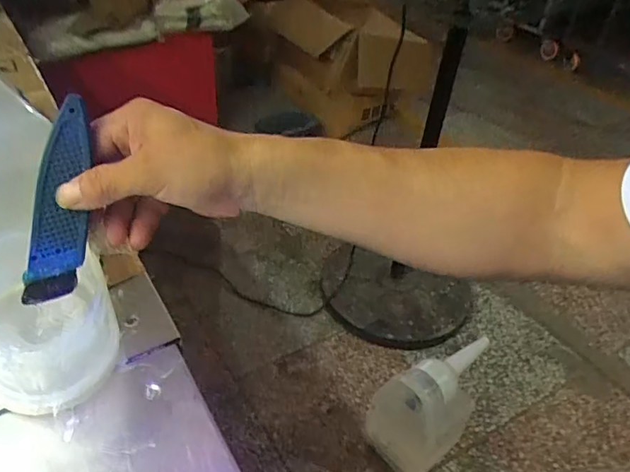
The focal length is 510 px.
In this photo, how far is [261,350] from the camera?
121.4 cm

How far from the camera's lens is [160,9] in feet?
3.801

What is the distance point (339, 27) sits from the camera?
1.307 metres

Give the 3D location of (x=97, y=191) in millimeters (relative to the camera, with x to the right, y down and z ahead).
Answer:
(-135, -28, 307)

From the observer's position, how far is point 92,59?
1275 mm

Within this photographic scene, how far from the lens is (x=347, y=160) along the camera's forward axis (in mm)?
338

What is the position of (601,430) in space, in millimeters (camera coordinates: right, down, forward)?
(608, 416, 1140)

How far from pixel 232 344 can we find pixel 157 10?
0.814 m

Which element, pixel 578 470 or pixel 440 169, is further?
pixel 578 470

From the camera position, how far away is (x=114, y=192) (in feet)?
1.003

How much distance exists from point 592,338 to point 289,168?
1202mm

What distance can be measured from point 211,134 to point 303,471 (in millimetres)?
893

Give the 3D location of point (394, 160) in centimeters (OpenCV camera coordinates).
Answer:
(5.3, -5.0, 34.6)

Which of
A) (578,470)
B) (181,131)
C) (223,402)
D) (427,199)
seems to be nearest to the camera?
(181,131)

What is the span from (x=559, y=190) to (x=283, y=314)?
995 millimetres

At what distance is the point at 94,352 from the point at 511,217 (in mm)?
302

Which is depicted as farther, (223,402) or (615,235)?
(223,402)

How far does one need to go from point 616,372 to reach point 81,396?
49.31 inches

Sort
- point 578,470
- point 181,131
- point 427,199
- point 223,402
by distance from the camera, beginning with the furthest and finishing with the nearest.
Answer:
1. point 223,402
2. point 578,470
3. point 427,199
4. point 181,131

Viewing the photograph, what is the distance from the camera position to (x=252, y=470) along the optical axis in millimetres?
1034

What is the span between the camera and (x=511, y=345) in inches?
49.81

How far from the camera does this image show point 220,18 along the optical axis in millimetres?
1282

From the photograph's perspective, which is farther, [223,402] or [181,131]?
[223,402]
